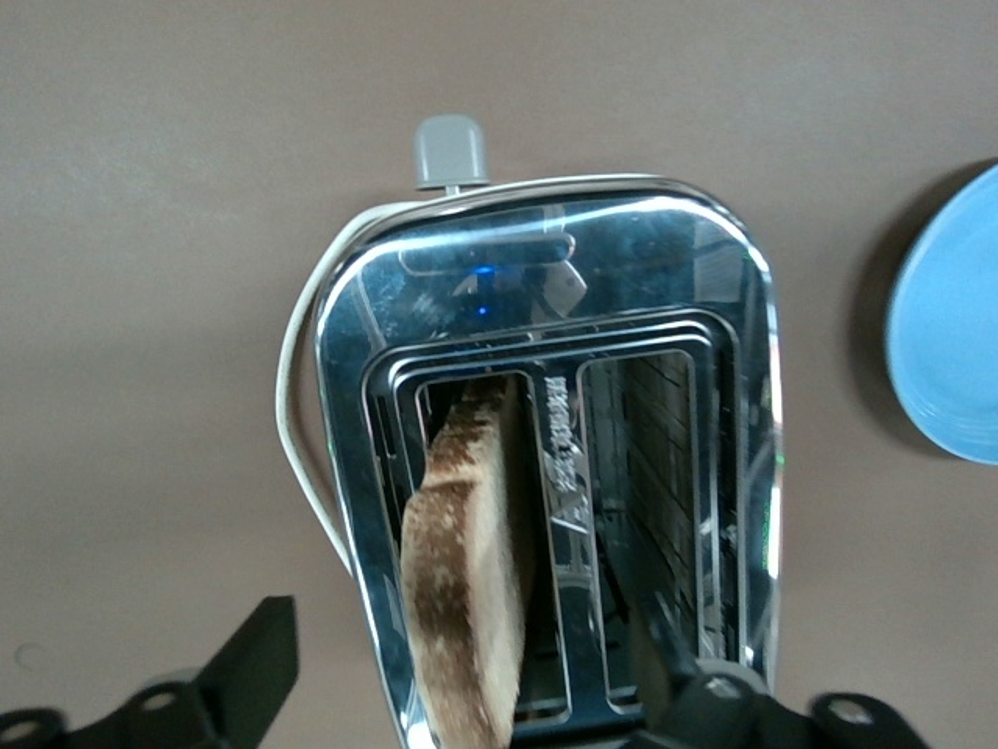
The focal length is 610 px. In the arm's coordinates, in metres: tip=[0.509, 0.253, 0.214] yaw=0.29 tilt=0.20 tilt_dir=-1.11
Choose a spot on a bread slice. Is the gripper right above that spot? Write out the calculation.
Bread slice: at (465, 521)
Where the gripper would land: (466, 609)
Offset right in the image ≈ 0.001 m
Offset up in the image ≈ 0.020 m
Image right, in the arm's axes = (cos(yaw), sin(yaw)) = (cos(0.29), sin(0.29)) = (0.958, 0.286)
Image up, in the arm's axes = (-sin(yaw), cos(yaw)) = (-0.286, 0.958)
Move = offset right · image right + offset up · image up = 0.001 · (0.958, 0.286) + 0.020 · (-0.286, 0.958) = (-0.005, 0.019) m
New position = tip + move = (0.509, 0.253) + (-0.005, 0.019) = (0.504, 0.272) m
Distance to move = √((-0.005)² + 0.019²) = 0.01965 m
Lined up (within 0.02 m)? 0.01965 < 0.02, so yes
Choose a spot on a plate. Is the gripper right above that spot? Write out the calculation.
Plate: at (944, 303)
Where the gripper would land: (466, 609)
Offset right in the image ≈ 0.292 m
Offset up in the image ≈ 0.042 m
Image right, in the arm's axes = (cos(yaw), sin(yaw)) = (cos(0.29), sin(0.29)) = (0.958, 0.286)
Image up, in the arm's axes = (-sin(yaw), cos(yaw)) = (-0.286, 0.958)
Move = offset right · image right + offset up · image up = 0.292 · (0.958, 0.286) + 0.042 · (-0.286, 0.958) = (0.268, 0.124) m
New position = tip + move = (0.509, 0.253) + (0.268, 0.124) = (0.777, 0.377) m
Distance to move = √(0.268² + 0.124²) = 0.295 m
Lined up (within 0.02 m)? 0.295 ≥ 0.02, so no
